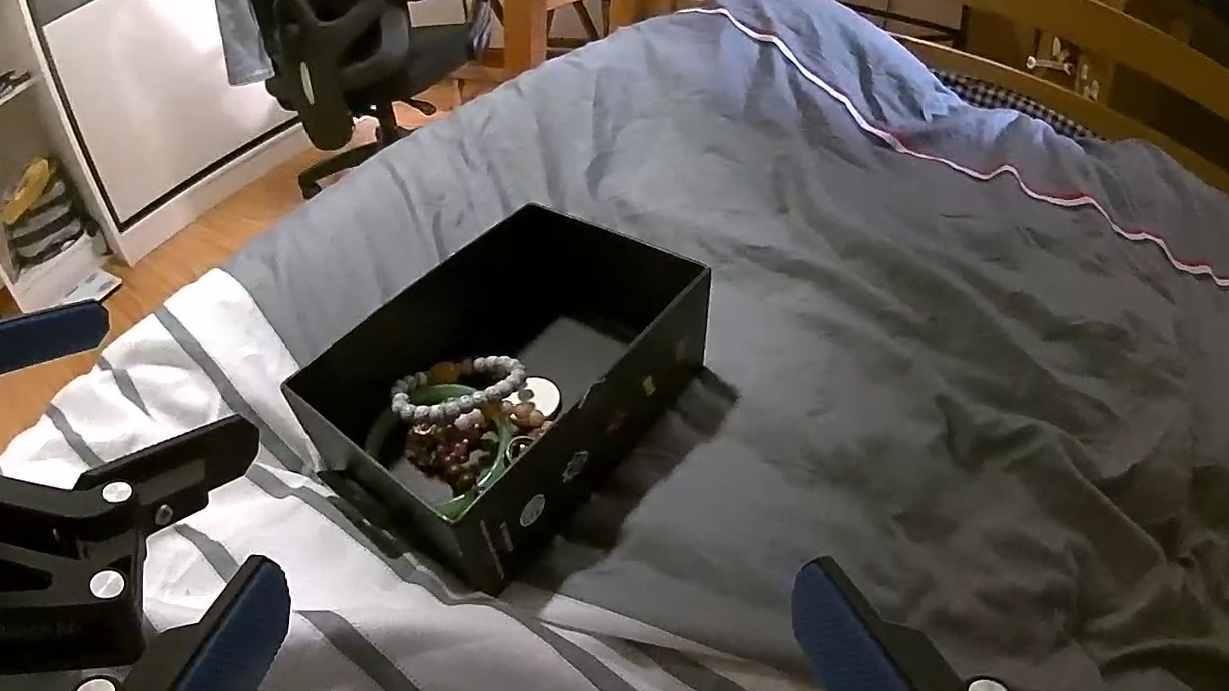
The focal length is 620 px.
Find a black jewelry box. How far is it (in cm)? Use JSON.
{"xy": [607, 314], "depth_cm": 34.7}
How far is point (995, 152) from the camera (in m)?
0.43
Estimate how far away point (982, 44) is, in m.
1.16
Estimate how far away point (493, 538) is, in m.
0.23
